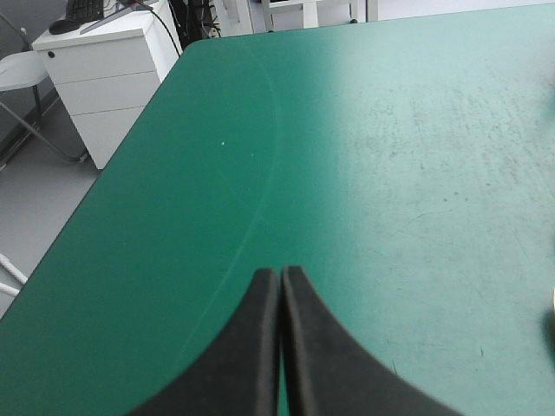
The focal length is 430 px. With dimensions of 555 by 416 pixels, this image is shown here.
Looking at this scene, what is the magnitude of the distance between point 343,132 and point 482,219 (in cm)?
18.0

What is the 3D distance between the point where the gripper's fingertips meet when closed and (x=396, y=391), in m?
0.06

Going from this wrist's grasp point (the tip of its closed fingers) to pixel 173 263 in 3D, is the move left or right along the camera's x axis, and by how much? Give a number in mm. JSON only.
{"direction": "left", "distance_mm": 87}

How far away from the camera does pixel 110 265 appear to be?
0.38m

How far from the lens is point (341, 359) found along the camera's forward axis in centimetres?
7.3

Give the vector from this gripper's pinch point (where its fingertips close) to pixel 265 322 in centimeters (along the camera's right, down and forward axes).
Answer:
(-0.3, -0.4, -3.3)

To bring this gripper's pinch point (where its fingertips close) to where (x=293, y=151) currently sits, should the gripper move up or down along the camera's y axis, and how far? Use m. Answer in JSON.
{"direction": "up", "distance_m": 0.070}

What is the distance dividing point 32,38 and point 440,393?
2580 mm

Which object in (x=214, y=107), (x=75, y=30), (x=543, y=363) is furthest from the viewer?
(x=75, y=30)

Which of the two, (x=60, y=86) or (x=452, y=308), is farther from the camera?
(x=60, y=86)

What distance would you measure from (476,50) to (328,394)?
2.019 ft

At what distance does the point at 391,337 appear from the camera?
0.29 meters

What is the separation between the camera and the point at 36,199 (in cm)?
185.1

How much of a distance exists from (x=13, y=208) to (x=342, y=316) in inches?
75.36

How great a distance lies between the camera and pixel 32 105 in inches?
94.38

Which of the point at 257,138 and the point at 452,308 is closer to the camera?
the point at 452,308

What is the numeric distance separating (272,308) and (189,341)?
9.46 inches

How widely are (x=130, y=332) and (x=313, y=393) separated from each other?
0.967 ft

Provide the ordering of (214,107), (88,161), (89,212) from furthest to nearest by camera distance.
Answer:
(88,161) → (214,107) → (89,212)

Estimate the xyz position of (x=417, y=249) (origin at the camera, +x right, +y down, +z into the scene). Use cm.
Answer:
(11.4, 5.0, 34.2)

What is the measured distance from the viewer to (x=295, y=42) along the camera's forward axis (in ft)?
2.26

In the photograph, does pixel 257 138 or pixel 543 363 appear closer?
pixel 543 363

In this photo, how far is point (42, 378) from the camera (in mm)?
305

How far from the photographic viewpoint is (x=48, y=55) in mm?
1540

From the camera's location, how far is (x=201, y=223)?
15.78 inches

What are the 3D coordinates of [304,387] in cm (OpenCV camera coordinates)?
(0.5, 3.0, 6.5)

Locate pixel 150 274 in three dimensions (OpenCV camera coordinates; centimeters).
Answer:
(-10.4, 7.4, 36.3)
